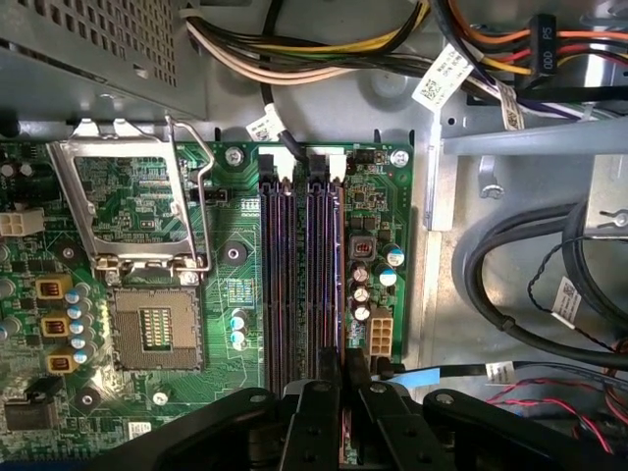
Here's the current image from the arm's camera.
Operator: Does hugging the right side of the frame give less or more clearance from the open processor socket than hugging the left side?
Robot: more
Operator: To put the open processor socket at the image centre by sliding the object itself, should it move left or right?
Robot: right
